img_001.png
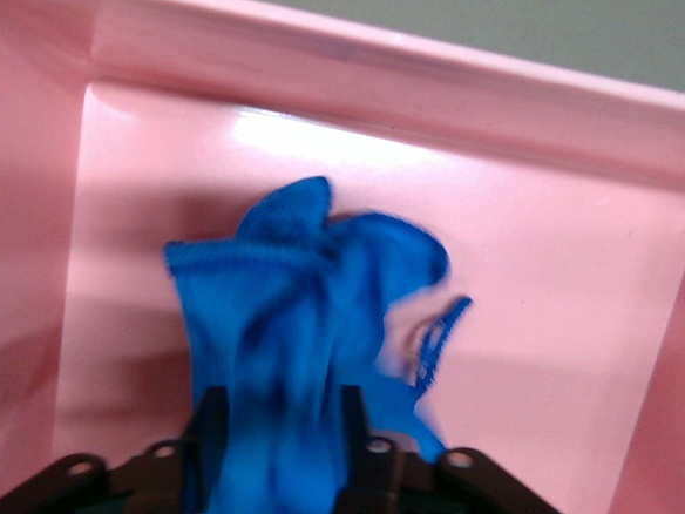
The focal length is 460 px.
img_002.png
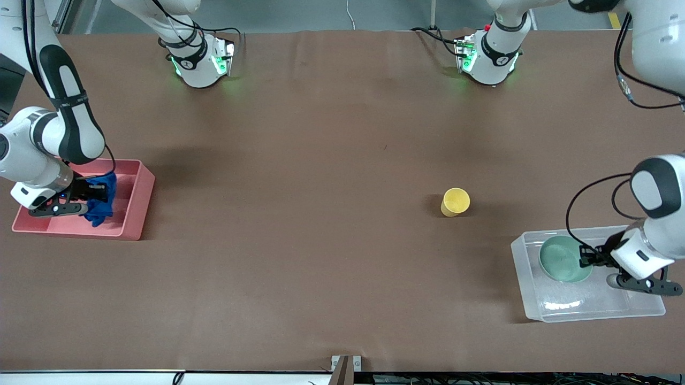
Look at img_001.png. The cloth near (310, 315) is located 3.5 cm from the end effector's fingertips.
